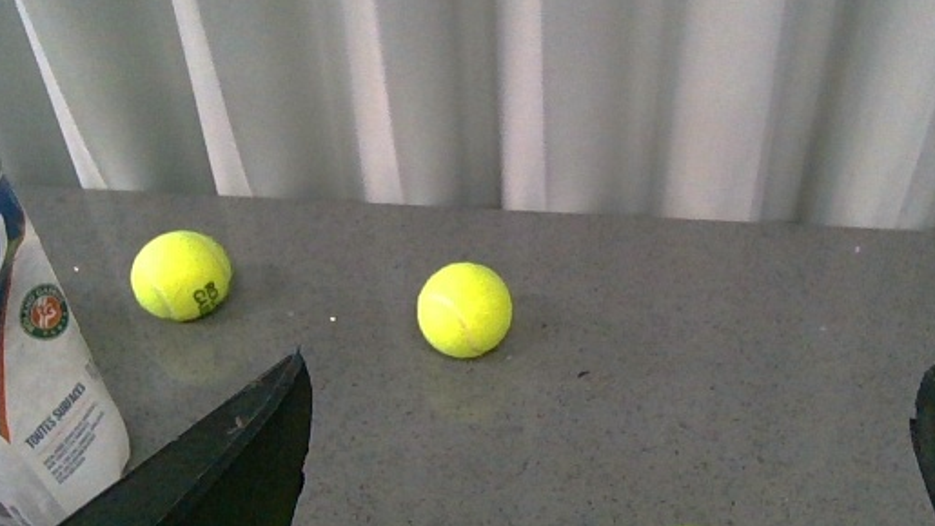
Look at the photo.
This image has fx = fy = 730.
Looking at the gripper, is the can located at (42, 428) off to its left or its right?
left
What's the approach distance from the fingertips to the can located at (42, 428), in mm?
184
